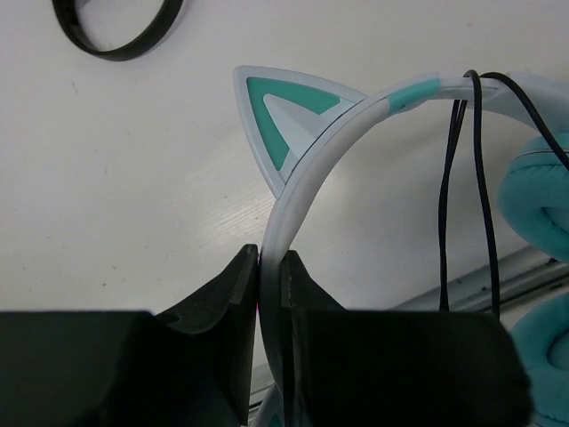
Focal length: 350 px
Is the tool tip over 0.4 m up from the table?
nope
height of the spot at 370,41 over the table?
0.000 m
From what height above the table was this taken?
0.342 m
